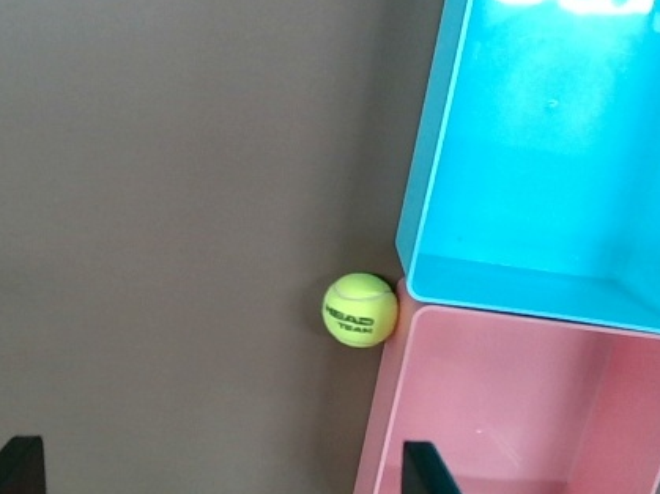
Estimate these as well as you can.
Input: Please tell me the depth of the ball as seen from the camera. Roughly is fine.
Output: The camera is 53 centimeters from the ball.
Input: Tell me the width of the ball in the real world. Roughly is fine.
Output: My estimate is 7 centimeters.
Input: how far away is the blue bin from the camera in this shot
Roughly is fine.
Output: It's roughly 54 centimeters from the lens.
